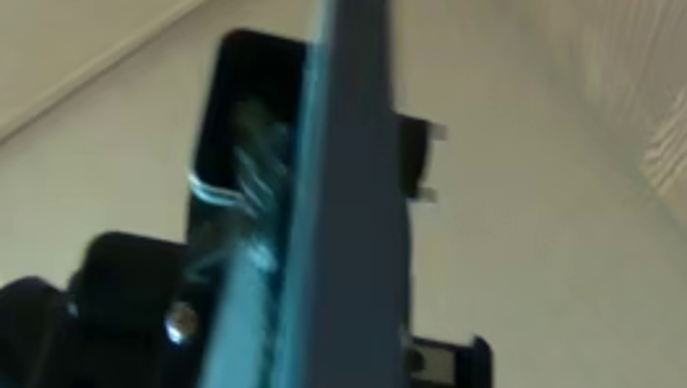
What's the depth of the point at (500, 318) in this frame? In millimetres, please. No need to be exact. ~856 millimeters
Determine the distance from the point at (147, 22) to the point at (597, 368). In millimetres, please. No need to be exact. ~577 millimeters
Need depth of the point at (147, 22) from the camera. In millimetres, please. No need to be exact. ~879 millimeters
How far does the camera sit from the point at (407, 29)? In millimetres, please. No need to be exact. ~910 millimeters
Depth of the point at (597, 368) from the viewer? In millimetres, please. No need to be exact. ~834 millimeters
Estimate how far from the lens the point at (131, 89) is. In millimetres, please. No need to be exact. ~952 millimeters
Say whether the point at (495, 292) is located less than 1100 millimeters from the camera that shot this. Return a boolean. true
